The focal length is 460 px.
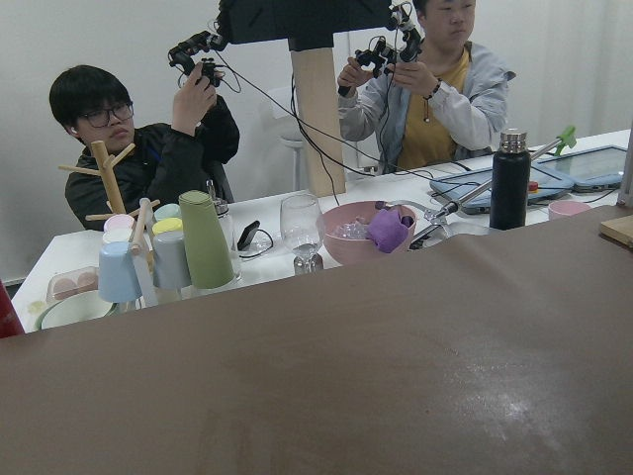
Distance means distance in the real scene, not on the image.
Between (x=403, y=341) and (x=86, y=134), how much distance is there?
3.658ft

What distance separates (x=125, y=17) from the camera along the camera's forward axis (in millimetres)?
2137

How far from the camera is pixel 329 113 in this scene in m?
1.236

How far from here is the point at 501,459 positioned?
0.394m

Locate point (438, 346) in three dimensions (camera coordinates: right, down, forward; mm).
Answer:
(141, 124, 534)

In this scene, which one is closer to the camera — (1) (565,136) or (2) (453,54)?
(1) (565,136)

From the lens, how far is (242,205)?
4.341 feet

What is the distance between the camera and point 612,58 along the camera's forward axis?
244.3cm

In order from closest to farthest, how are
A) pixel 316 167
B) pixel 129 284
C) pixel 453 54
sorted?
pixel 129 284
pixel 316 167
pixel 453 54

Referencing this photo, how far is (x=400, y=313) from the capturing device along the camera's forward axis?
1.967 feet

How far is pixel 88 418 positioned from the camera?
48.7 cm

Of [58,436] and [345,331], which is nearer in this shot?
[58,436]

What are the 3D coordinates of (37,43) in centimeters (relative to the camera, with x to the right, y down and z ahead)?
(-127.4, -89.7, 208.1)

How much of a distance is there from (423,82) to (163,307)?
3.244 ft

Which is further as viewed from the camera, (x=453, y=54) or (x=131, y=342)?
(x=453, y=54)

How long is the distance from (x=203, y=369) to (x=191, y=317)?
0.120 m

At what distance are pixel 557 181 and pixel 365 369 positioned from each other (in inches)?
35.18

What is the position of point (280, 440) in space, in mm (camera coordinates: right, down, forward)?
(-35, 191, 437)

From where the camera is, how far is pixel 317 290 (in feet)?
2.198

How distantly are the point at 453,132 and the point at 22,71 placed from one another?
6.437 feet

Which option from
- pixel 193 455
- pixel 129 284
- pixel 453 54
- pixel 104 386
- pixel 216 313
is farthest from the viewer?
pixel 453 54

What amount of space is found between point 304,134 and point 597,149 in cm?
86.6

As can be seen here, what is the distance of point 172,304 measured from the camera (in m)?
0.677
